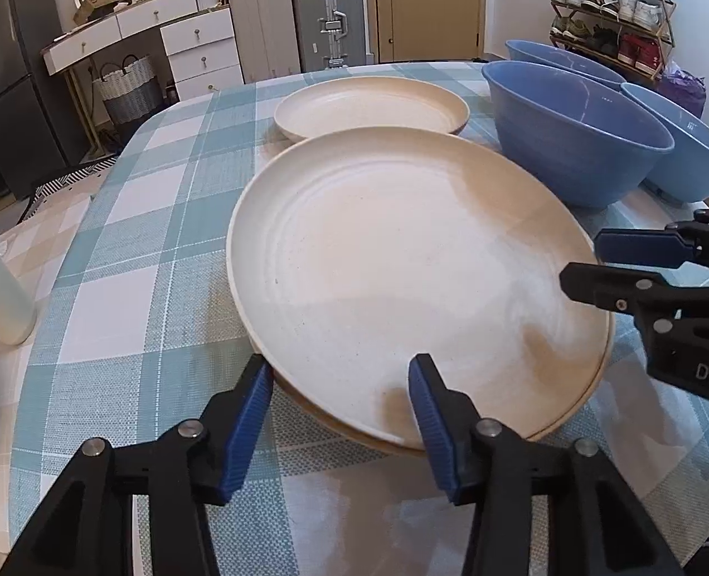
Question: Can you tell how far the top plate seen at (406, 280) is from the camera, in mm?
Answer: 192

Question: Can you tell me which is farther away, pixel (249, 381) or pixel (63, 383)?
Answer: pixel (63, 383)

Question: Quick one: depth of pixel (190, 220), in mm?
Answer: 286

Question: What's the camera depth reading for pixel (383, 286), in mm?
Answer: 187

